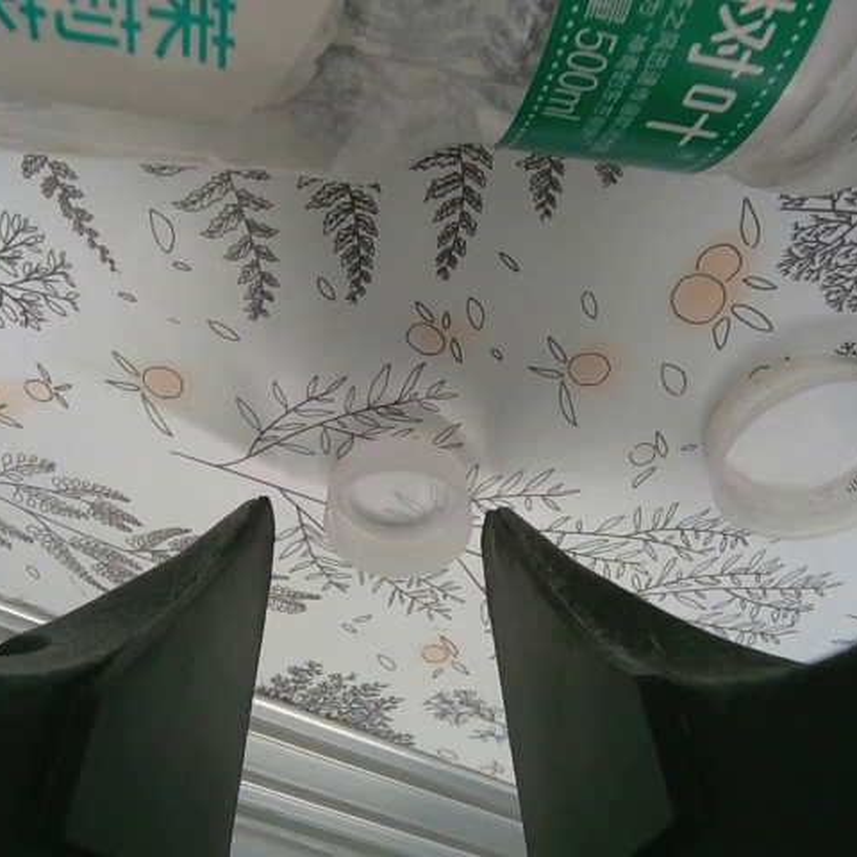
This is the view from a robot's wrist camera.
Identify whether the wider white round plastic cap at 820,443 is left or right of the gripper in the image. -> Right
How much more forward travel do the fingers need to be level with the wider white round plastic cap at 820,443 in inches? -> 0.3 in
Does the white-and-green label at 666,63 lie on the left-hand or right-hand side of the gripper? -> Right
